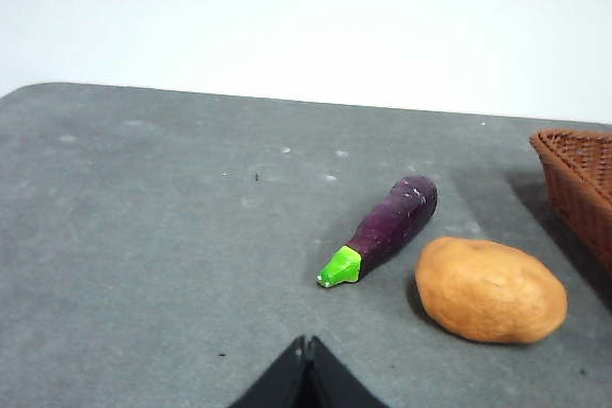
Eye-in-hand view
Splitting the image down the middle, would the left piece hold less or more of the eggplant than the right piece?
Less.
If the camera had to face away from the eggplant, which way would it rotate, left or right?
Left.
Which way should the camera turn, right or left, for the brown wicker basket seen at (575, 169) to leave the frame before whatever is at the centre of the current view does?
Left.
